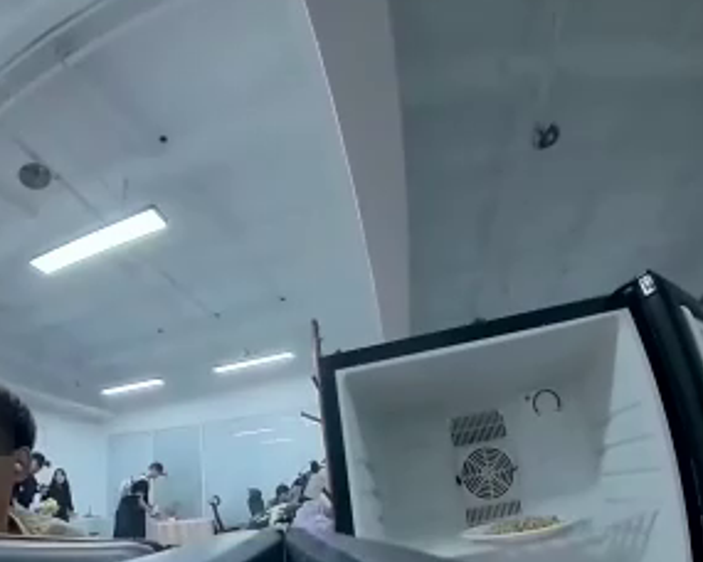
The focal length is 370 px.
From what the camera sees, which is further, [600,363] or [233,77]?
[233,77]

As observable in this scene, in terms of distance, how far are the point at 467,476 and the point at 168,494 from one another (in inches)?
217.98

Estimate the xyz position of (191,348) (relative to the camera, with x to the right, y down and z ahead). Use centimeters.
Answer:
(-233.8, 95.1, 503.9)

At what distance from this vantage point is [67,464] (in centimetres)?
417.4

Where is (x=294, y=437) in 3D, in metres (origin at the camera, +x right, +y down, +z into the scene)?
(-0.765, 2.196, 4.871)

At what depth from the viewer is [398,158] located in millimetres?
1406

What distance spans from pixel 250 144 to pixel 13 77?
173.2 cm

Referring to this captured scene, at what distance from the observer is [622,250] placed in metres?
4.54

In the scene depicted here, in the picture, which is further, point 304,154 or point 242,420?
point 242,420

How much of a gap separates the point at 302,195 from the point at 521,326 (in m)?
3.14

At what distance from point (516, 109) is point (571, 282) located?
3151mm

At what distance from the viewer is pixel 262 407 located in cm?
515.7

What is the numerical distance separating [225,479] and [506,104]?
5.37 meters

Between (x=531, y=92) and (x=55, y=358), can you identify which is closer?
(x=531, y=92)

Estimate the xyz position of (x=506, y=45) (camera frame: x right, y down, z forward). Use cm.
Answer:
(106.8, -160.0, 236.6)

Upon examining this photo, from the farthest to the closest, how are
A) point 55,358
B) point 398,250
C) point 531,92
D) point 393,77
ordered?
1. point 55,358
2. point 531,92
3. point 398,250
4. point 393,77

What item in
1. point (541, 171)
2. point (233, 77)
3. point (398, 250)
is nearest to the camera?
point (398, 250)

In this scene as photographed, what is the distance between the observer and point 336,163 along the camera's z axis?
125.45 inches

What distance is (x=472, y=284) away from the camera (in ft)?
15.99

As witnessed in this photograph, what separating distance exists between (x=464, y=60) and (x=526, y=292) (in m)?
3.64

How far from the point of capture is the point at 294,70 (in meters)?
2.44

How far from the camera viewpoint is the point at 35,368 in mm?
4439

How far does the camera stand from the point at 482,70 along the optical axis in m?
2.51
